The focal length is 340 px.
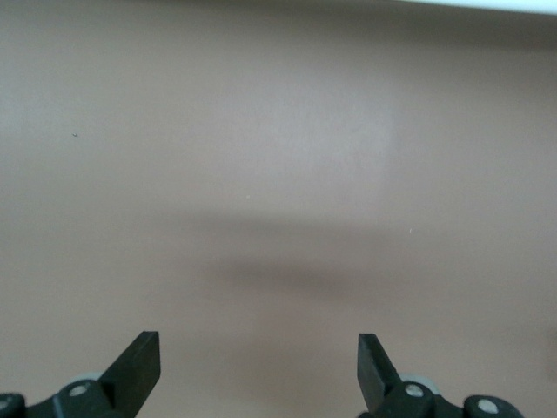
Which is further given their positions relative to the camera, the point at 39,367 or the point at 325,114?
the point at 39,367

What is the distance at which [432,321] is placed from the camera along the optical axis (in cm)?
57.6

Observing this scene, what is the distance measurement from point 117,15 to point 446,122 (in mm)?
556

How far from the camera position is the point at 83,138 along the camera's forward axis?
1.878 feet

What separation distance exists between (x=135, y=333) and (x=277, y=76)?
1.692 feet

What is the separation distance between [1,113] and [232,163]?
0.41 meters

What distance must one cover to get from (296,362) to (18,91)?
2.196ft

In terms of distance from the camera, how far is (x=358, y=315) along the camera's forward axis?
0.58m

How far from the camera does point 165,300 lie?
601 mm

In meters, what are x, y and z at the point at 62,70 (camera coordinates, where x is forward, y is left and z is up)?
(0.559, 0.367, 0.237)

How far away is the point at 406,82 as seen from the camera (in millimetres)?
529

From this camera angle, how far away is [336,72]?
1.752 ft

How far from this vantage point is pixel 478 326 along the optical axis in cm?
57.2

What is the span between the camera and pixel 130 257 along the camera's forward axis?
1.949 ft

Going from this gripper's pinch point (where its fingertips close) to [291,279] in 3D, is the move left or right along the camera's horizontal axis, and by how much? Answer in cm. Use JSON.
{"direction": "right", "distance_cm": 2.7}

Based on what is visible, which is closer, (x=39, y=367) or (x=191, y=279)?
(x=191, y=279)

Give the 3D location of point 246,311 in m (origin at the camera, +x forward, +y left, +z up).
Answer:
(0.594, 0.061, -0.173)

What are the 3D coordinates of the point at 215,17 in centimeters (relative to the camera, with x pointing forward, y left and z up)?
(53.3, 10.5, 31.0)

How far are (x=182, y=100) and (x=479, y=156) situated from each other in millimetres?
491

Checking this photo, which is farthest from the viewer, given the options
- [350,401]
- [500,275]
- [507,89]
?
[350,401]

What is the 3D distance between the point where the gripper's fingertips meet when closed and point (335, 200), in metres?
0.42

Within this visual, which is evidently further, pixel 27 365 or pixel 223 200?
pixel 27 365

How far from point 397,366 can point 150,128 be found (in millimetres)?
590

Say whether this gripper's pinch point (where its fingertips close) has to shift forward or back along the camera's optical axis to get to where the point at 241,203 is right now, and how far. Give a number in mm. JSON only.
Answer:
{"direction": "forward", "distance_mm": 406}

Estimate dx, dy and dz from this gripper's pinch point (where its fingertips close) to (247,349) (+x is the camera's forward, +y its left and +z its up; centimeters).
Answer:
(43.8, 5.0, -18.3)

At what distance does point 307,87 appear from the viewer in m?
0.54

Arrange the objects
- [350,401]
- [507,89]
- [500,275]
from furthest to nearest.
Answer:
1. [350,401]
2. [500,275]
3. [507,89]
